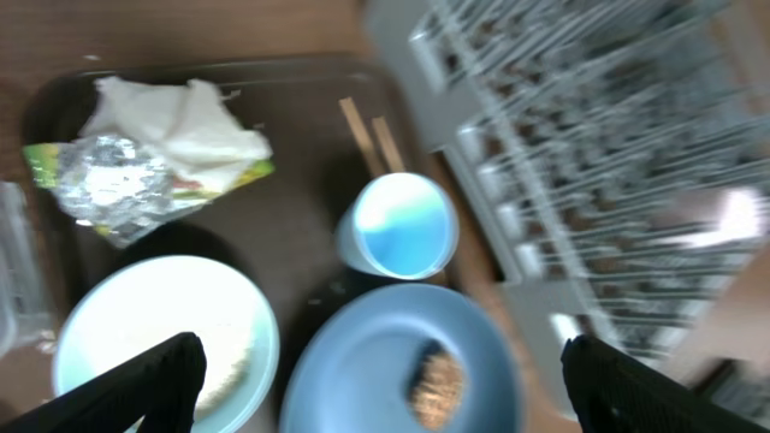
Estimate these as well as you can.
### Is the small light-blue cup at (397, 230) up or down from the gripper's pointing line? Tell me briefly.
You'd move down.

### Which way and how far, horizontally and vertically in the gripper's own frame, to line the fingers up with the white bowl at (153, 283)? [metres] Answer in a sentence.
It's 0.151 metres to the left and 0.077 metres down in the gripper's frame.

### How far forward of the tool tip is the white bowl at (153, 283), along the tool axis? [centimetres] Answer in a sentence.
The forward offset of the white bowl at (153, 283) from the gripper's fingertips along the gripper's axis is 13.5 centimetres.

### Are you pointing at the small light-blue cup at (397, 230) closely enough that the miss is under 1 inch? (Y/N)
N

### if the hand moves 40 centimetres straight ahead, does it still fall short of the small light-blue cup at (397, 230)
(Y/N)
N

